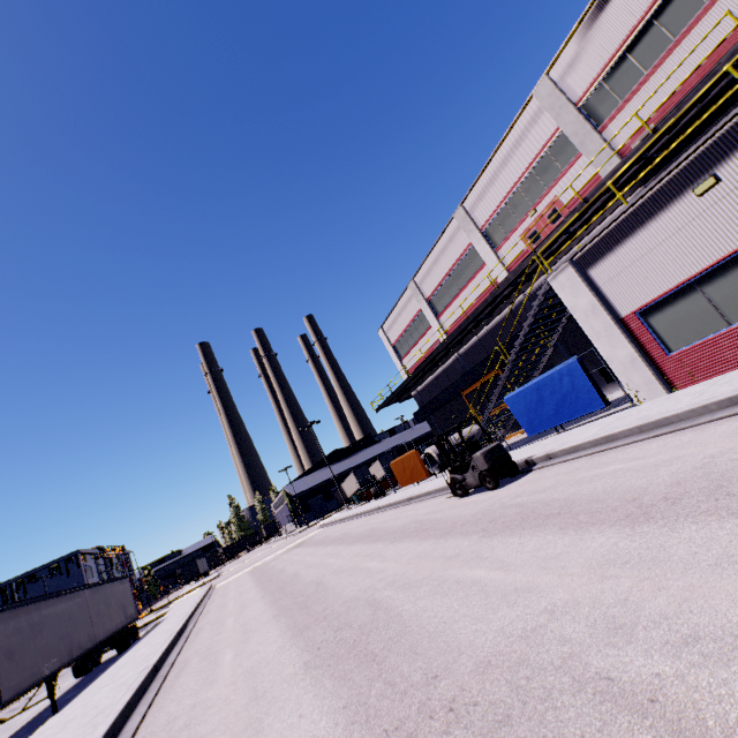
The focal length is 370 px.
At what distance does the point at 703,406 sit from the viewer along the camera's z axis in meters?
7.25

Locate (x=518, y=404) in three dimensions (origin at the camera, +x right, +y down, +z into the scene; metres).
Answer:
(6.24, 1.47, 15.43)

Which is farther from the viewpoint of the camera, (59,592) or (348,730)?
(59,592)

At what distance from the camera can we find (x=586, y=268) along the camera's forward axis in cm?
1167

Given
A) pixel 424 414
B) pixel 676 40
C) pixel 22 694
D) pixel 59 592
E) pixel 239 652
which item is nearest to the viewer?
pixel 239 652

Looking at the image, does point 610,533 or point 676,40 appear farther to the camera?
point 676,40

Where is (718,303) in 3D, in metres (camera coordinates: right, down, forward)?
(8.85, -1.65, 9.33)

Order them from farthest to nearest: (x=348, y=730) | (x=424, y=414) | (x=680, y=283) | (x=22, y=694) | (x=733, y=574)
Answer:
(x=424, y=414)
(x=22, y=694)
(x=680, y=283)
(x=348, y=730)
(x=733, y=574)

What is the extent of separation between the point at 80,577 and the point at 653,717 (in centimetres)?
9641

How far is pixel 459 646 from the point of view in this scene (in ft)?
12.7

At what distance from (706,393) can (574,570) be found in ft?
21.4

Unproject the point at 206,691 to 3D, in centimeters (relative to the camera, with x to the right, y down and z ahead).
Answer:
(-288, 574, 657)

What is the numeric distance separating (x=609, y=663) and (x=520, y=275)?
67.7 feet

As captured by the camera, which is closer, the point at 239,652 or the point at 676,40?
the point at 239,652

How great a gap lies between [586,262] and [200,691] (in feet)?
47.4

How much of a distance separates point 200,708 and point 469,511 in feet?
22.9

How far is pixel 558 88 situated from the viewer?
58.5 ft

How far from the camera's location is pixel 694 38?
539 inches

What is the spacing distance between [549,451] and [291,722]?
9.32 m

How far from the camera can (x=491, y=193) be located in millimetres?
22859

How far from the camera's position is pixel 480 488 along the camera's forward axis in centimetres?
1271

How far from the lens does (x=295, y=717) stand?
4.15 m

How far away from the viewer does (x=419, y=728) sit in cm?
301
